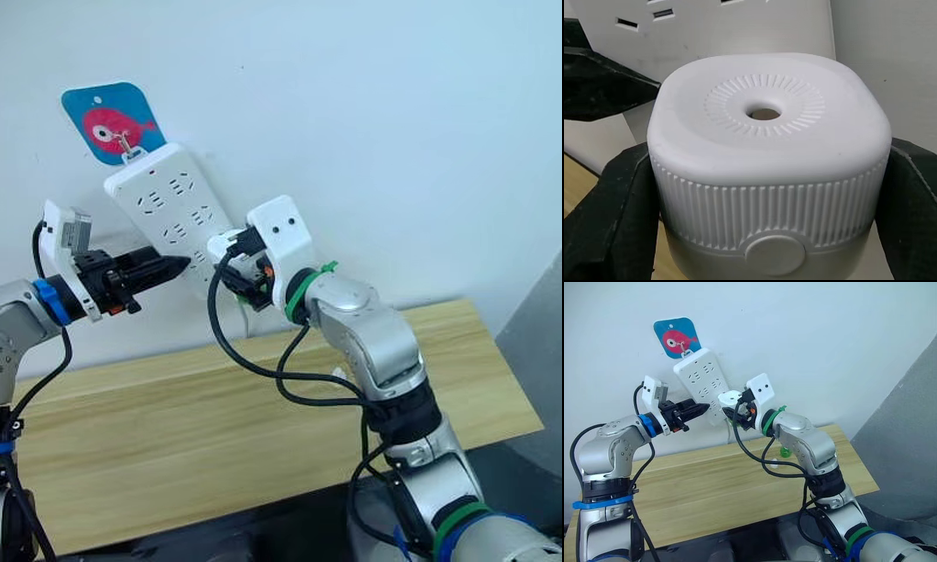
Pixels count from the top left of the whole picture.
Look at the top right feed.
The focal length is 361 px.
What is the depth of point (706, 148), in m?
0.072
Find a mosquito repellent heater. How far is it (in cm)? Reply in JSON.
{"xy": [768, 165], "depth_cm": 6.8}
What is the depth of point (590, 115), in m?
0.135
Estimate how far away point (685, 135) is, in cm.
7.6
